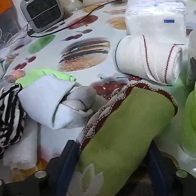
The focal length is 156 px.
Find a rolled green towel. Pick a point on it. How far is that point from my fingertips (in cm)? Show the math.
Where the fingertips would meet: at (110, 147), depth ≈ 12.9 cm
Rolled green towel: at (122, 137), depth ≈ 10.3 cm
Ahead = object depth - fingertip depth = 10.3 - 12.9 = -2.6 cm
Right of the fingertips ≈ 0.8 cm
Down from the fingertips ≈ -1.5 cm
Total distance = √(ahead² + right² + down²) = √((-2.6)² + 0.8² + (-1.5)²) = 3.1 cm
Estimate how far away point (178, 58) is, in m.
0.14
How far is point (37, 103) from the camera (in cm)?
13.3
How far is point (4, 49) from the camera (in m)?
0.49
